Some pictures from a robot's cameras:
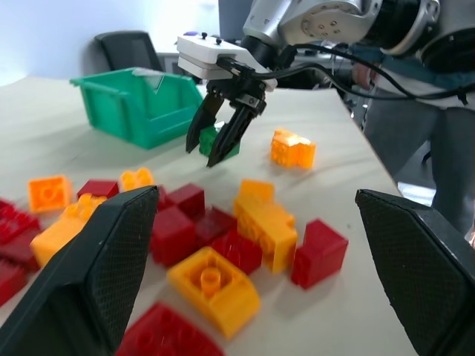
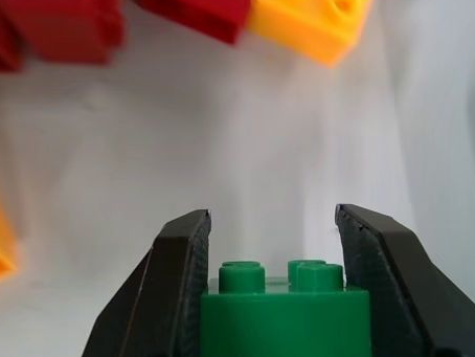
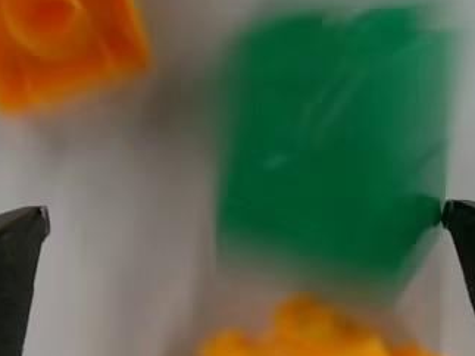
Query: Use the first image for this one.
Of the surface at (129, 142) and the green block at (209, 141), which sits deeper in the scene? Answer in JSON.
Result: {"answer": "surface at (129, 142)"}
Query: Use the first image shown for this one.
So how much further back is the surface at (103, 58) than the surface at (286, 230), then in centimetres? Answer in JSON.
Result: {"answer_cm": 71.6}
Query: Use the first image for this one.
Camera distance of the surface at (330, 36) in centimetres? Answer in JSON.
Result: {"answer_cm": 28.6}
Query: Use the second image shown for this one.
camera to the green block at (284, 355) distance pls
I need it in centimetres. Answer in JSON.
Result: {"answer_cm": 7.3}
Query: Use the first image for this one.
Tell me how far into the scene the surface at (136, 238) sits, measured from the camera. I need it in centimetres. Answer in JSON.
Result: {"answer_cm": 7.9}
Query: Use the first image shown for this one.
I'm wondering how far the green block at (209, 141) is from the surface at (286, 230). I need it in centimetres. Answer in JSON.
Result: {"answer_cm": 16.3}
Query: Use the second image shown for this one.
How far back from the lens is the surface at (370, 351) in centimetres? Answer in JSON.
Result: {"answer_cm": 7.2}
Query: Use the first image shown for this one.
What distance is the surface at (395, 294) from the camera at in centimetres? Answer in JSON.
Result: {"answer_cm": 7.9}
